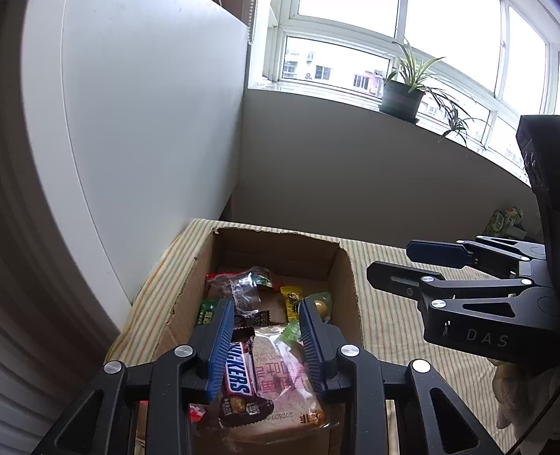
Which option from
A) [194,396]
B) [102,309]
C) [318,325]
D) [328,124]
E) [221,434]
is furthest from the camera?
[328,124]

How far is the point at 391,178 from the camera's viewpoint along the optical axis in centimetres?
75.6

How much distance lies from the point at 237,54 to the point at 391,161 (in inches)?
22.35

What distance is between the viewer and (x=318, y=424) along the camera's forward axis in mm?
140

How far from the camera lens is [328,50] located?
1.139 metres

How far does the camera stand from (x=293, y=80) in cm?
126.8

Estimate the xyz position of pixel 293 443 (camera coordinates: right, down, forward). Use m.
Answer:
(0.015, 0.190, 0.149)

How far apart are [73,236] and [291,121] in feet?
2.198

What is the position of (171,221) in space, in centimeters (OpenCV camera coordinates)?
(-16.2, -1.1, 33.8)

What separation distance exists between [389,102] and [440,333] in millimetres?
777

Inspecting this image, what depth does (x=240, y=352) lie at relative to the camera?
168mm

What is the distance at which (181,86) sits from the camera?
0.274 meters

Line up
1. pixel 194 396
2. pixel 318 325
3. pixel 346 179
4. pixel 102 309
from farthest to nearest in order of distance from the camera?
pixel 346 179
pixel 102 309
pixel 318 325
pixel 194 396

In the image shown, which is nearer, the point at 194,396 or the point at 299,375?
the point at 194,396

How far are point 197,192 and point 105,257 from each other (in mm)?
273

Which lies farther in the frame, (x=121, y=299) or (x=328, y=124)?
(x=328, y=124)

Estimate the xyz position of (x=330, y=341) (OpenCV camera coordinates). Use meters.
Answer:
(0.019, 0.042, 0.081)

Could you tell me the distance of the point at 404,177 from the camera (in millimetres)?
746

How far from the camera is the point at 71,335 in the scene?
22.7cm

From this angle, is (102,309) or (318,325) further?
(102,309)

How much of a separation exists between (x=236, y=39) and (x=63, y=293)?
23.77 inches

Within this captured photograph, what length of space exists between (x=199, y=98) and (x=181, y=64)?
0.298 feet

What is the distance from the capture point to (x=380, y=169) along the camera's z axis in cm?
74.1
